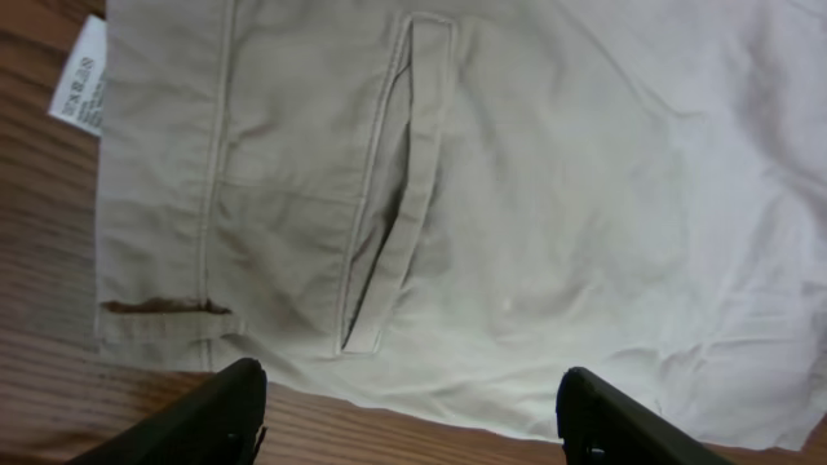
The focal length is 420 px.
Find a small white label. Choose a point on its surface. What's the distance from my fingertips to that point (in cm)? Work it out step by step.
Where the fingertips would meet: at (410, 382), depth: about 9.5 cm
Small white label: at (75, 107), depth: about 14.6 cm
Ahead = object depth - fingertip depth = 14.6 - 9.5 = 5.1 cm
Right of the fingertips: about -11.8 cm
Down from the fingertips: about -7.8 cm
Total distance = sqrt(ahead^2 + right^2 + down^2) = sqrt(5.1^2 + (-11.8)^2 + (-7.8)^2) = 15.0 cm
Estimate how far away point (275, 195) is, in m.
0.174
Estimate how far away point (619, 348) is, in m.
0.262
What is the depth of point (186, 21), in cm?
14.4
